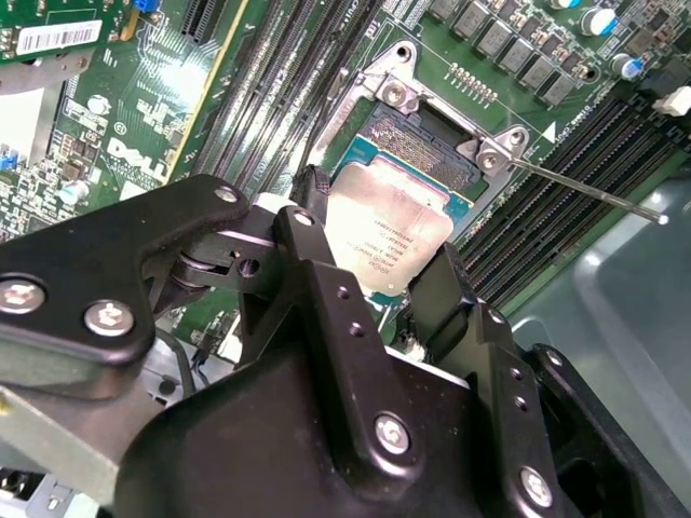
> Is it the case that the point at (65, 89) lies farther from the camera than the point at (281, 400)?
Yes.
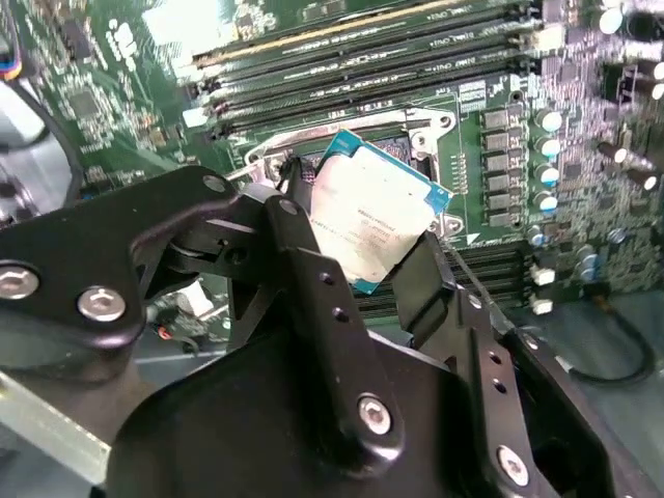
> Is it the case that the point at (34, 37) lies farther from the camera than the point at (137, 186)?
Yes.
